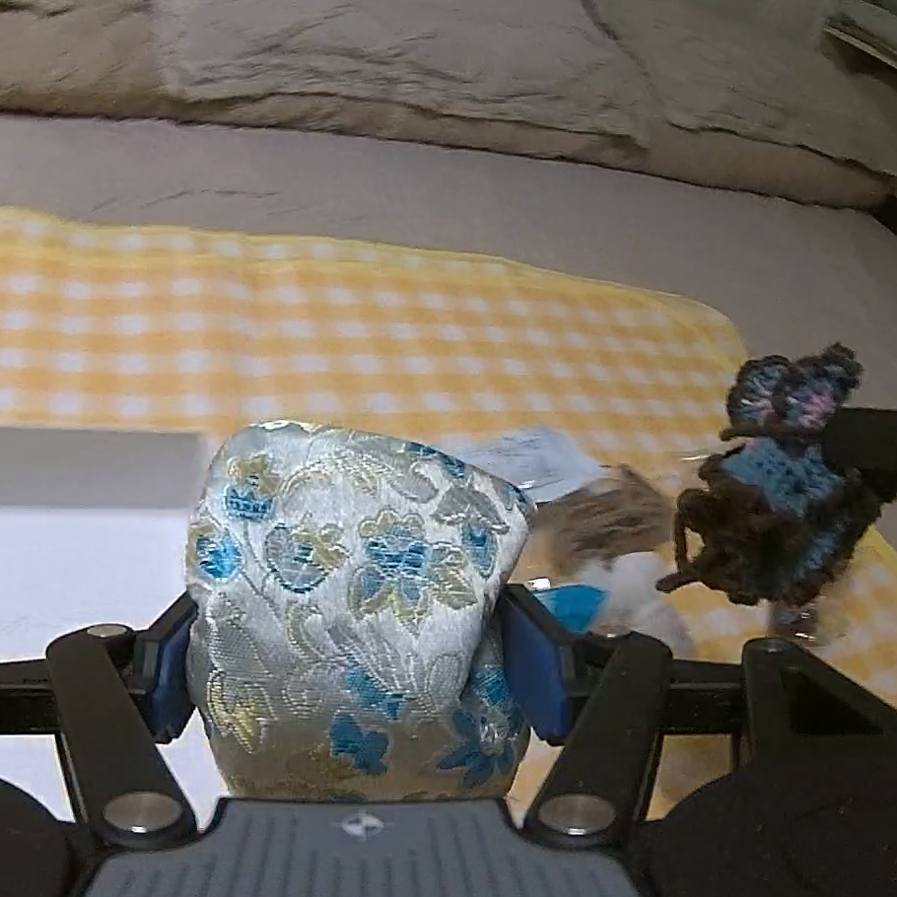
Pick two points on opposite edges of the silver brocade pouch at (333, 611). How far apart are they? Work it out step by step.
Real span ≈ 4.8 cm
Edges: (195, 607), (491, 617)
Apparent span = √((491 - 195)² + (617 - 607)²) = 296 px
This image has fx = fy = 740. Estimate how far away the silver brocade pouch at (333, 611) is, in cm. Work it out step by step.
Distance = focal length · real span / apparent span = 740 · 4.8 / 296 = 12.0 cm
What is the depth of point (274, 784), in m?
0.112
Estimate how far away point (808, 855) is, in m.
0.048
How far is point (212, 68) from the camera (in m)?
0.742
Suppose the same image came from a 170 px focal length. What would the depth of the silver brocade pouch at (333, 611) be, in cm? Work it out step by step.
Distance = focal length · real span / apparent span = 170 · 4.8 / 296 = 2.8 cm
